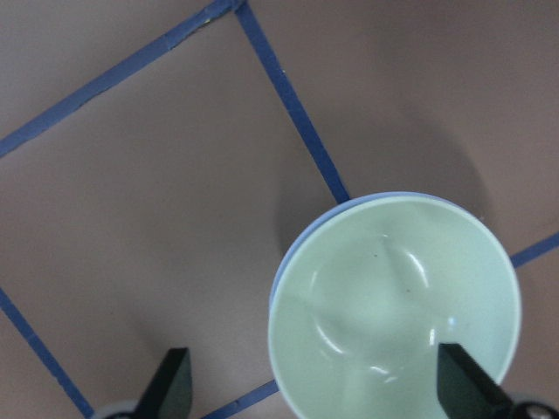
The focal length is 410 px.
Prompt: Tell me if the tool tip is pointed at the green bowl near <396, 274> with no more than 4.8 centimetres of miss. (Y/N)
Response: N

